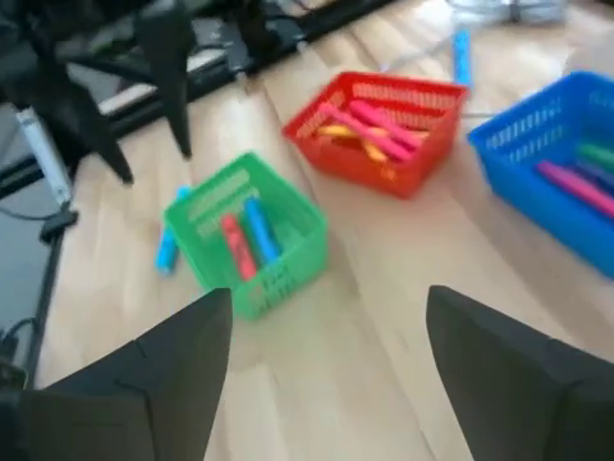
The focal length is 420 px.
depth to the green basket located at (248, 240): 0.425 meters
the point at (390, 104) camera depth: 0.448 meters
camera proximity the point at (402, 179) vs the point at (271, 41): the point at (402, 179)
viewer distance to the point at (609, 318): 0.273 meters
the point at (489, 197) distance to camera: 0.364 meters
